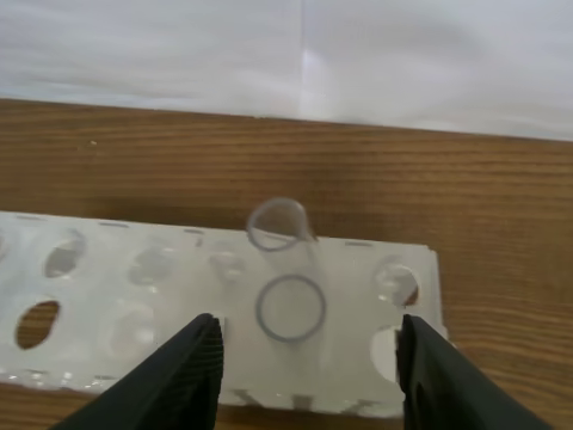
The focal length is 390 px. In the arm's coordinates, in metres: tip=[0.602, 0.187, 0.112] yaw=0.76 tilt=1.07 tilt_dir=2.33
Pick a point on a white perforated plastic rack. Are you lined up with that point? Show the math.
White perforated plastic rack: pixel (85, 312)
Where the gripper would land if lowered straight down: (308, 366)
Gap right in the image ≈ -0.076 m
Gap up in the image ≈ 0.014 m
Image right, in the arm's axes = (cos(yaw), sin(yaw)) = (cos(0.76), sin(0.76)) = (0.725, 0.689)
Image up, in the arm's axes = (-sin(yaw), cos(yaw)) = (-0.689, 0.725)
Move = gap right × image right + gap up × image up = -0.076 × (0.725, 0.689) + 0.014 × (-0.689, 0.725) = (-0.065, -0.042) m
Goal = tip + move = (0.602, 0.187) + (-0.065, -0.042) = (0.537, 0.145) m
Length of the move = √((-0.065)² + (-0.042)²) = 0.077 m
Lined up (within 0.02 m)? 0.077 ≥ 0.02, so no
